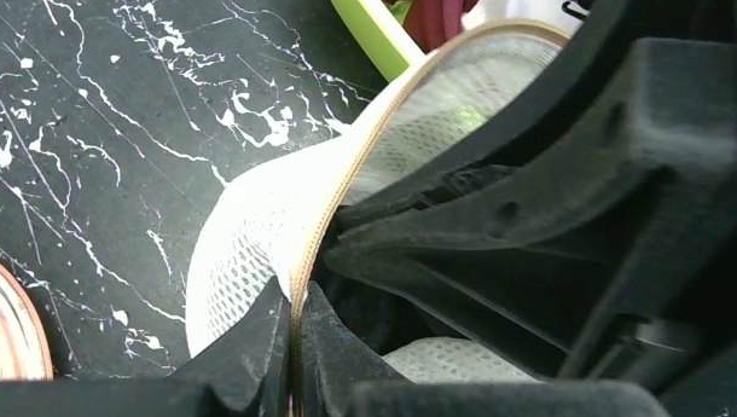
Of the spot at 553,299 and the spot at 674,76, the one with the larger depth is the spot at 553,299.
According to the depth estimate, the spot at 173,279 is 27.0 cm from the camera.
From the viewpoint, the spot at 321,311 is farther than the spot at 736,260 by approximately 2.1 cm.
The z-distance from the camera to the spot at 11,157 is 26.2 cm.
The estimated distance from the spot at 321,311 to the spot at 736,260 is 7.4 cm.
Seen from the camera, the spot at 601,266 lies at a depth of 11.5 cm.
